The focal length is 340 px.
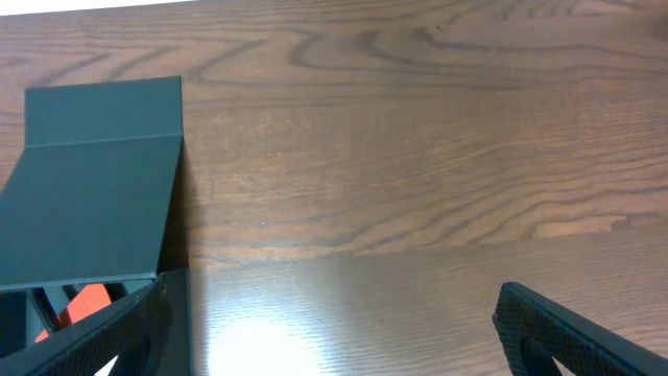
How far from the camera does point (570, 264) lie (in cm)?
41.5

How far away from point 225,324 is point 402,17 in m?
0.45

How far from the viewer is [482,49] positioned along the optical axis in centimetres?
44.3

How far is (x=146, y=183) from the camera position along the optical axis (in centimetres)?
39.2

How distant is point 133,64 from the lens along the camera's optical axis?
44.0cm

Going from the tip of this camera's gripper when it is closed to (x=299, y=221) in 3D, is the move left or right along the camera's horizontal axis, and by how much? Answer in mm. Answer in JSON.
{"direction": "left", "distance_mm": 39}

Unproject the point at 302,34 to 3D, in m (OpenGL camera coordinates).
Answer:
(-0.038, 0.200, -0.445)

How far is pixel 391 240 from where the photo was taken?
1.373ft

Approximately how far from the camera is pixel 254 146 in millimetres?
430

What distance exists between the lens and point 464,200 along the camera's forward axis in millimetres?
423

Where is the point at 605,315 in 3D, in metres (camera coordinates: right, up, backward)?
(0.336, -0.158, -0.409)

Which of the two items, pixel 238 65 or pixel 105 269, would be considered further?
pixel 238 65

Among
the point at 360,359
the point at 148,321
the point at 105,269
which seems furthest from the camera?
the point at 360,359

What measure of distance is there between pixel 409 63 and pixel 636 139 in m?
0.31

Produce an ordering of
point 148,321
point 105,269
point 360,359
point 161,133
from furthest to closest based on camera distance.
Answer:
point 161,133 → point 360,359 → point 105,269 → point 148,321

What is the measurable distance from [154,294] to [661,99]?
0.61 m

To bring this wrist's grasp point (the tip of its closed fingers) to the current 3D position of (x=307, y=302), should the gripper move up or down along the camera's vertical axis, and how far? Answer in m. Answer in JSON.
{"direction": "down", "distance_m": 0.106}

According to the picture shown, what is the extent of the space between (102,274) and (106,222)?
0.193 feet

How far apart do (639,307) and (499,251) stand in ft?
0.60

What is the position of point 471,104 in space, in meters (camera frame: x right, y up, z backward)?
(0.181, 0.105, -0.436)

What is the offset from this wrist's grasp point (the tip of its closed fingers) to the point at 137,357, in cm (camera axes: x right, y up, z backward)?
(-4.8, -0.7, 1.2)

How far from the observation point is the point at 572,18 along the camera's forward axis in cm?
44.8

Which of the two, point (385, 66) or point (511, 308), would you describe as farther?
point (385, 66)

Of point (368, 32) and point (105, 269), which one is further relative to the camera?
point (368, 32)

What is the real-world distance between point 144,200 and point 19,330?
21.7 cm

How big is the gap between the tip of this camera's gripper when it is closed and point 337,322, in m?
0.34

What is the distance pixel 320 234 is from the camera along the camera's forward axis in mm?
419
